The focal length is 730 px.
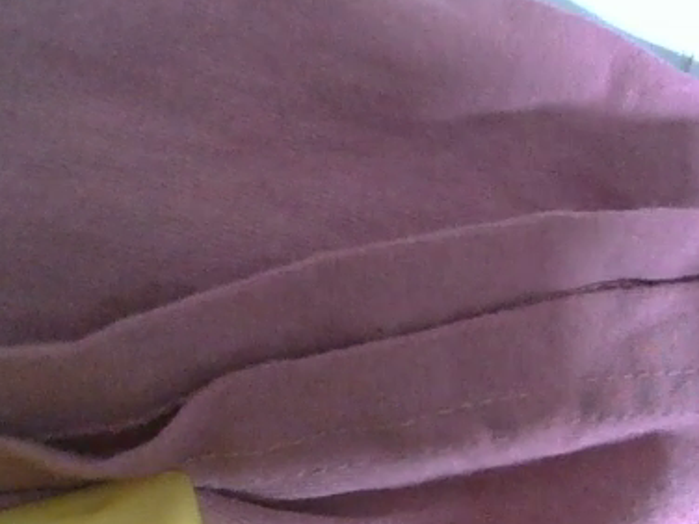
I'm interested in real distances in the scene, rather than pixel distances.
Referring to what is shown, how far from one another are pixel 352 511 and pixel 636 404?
53mm

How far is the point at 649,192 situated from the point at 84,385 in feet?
0.316

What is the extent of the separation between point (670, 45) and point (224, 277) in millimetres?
90

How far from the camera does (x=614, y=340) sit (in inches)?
4.85

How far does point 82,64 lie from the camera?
9.8 cm

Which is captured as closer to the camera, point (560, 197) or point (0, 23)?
point (0, 23)

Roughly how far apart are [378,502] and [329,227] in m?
0.044

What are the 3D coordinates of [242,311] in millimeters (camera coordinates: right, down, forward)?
(-15, 7, 104)

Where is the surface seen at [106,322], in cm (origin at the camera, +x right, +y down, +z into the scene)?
(-3.2, 0.8, 10.2)

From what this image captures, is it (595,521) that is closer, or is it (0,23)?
(0,23)

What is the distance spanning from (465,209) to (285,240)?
29 mm

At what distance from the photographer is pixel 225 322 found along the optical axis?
104 millimetres

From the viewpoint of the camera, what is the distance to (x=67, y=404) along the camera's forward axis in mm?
98

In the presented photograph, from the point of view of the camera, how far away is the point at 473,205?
0.380 ft

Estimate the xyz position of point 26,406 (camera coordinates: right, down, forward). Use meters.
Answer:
(-0.040, 0.018, 0.097)

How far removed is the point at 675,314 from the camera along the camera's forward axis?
12.7cm

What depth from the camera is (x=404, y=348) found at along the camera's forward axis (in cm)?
11.1

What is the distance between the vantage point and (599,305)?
0.399 ft

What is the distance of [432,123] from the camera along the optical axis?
0.113m

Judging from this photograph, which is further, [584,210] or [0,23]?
[584,210]
